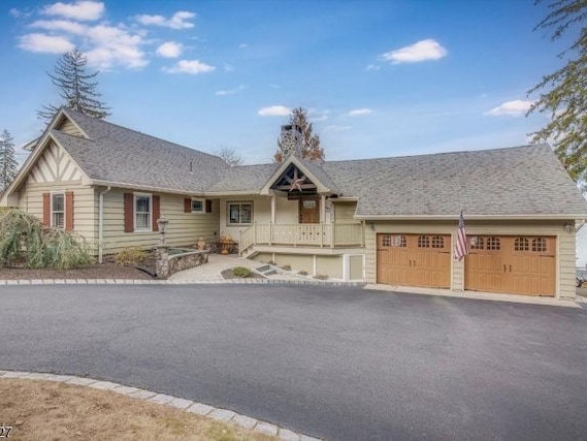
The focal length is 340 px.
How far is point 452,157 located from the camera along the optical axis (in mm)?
15435

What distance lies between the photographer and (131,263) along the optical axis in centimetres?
1295

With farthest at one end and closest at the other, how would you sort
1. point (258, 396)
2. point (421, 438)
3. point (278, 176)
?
point (278, 176)
point (258, 396)
point (421, 438)

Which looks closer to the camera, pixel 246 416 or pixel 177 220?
pixel 246 416

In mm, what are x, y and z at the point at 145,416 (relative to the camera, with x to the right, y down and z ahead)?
(-1539, 2043, 3519)

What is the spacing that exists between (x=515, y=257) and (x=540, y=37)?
32.2 ft

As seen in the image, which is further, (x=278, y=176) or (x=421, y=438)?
(x=278, y=176)

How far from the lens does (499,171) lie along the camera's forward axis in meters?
13.3

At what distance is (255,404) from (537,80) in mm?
19964

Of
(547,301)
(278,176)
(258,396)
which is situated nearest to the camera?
(258,396)

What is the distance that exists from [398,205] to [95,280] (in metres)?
10.8

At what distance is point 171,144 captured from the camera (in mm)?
20543

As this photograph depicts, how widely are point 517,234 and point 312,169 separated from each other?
8.14m

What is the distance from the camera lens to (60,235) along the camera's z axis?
11737 mm

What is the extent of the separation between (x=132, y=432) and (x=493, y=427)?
3796 millimetres

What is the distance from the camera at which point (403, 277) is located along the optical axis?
13.0 m

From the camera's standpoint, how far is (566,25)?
13681 millimetres

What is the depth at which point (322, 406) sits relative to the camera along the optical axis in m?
4.05

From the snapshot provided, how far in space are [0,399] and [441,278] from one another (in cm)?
1225

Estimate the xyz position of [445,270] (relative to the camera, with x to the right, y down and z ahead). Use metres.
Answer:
(5.47, 1.79, 12.40)

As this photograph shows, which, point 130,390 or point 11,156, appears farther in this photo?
point 11,156

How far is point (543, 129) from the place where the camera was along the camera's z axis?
687 inches

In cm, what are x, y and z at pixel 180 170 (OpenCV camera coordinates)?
(-610, -266, 1818)
